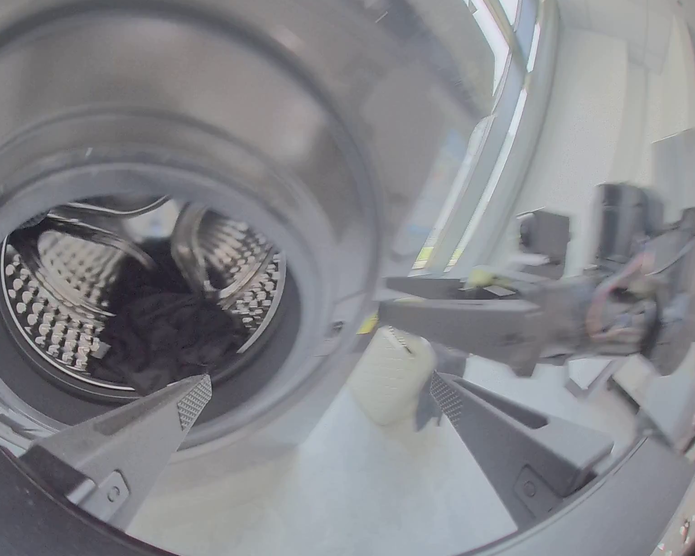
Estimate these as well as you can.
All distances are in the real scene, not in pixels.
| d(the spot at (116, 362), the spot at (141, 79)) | 13.6 inches. |
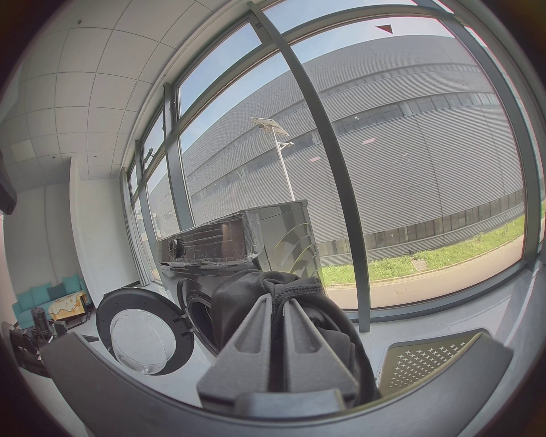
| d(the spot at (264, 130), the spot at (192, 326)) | 47.3 inches. |
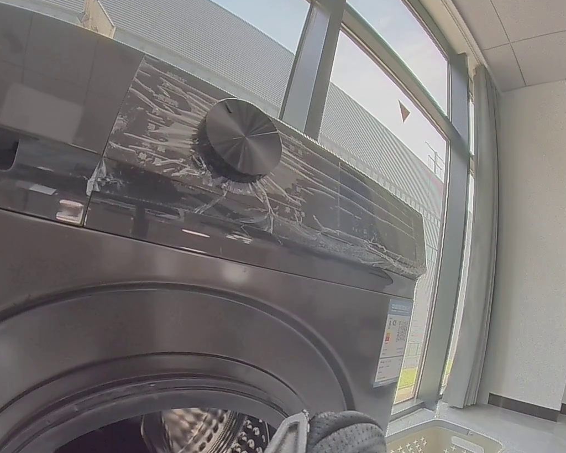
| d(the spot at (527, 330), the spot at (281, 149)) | 95.3 inches. |
